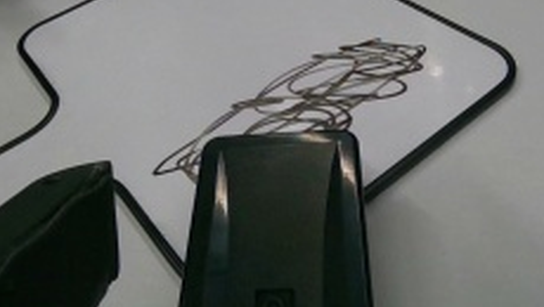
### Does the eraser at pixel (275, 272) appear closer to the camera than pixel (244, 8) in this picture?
Yes

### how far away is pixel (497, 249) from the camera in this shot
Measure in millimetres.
Around 161 mm

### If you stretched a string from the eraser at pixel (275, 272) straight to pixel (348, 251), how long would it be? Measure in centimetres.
Around 2.0 cm

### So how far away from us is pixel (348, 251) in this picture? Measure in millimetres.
Around 135 mm

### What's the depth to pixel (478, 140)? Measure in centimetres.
Around 19.0 cm

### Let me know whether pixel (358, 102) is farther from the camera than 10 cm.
Yes

